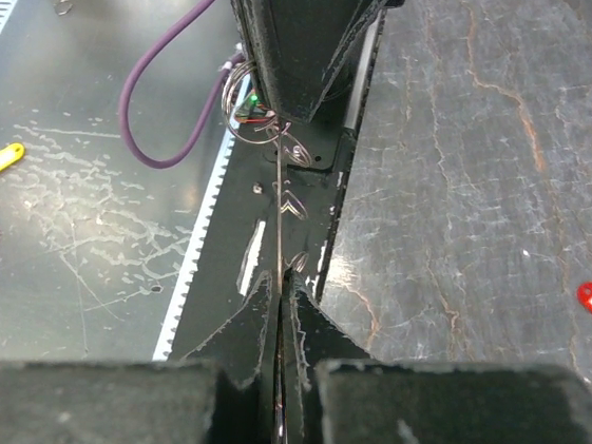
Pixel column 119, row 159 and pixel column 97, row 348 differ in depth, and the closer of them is pixel column 97, row 348.
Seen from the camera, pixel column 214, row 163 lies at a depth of 45.5 cm.
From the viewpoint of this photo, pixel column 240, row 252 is 41.7 cm away.
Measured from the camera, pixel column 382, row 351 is 37.4 cm away.
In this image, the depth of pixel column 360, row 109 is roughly 45.4 cm.
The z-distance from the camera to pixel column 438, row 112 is 44.2 cm.
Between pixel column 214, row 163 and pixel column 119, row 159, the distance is 10.5 cm.
